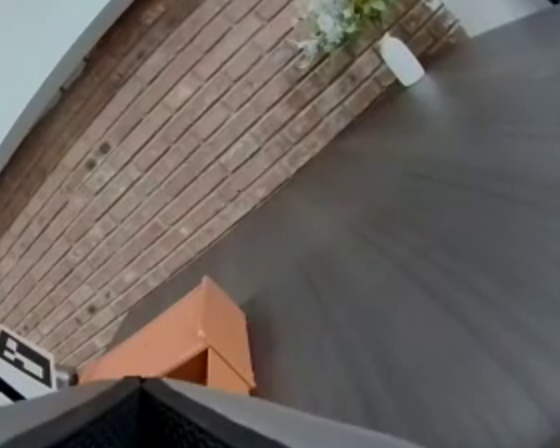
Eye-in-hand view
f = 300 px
| point (287, 419) depth value | 8cm |
| point (199, 433) depth value | 7cm |
| point (61, 123) depth value | 72cm |
| point (289, 201) depth value | 70cm |
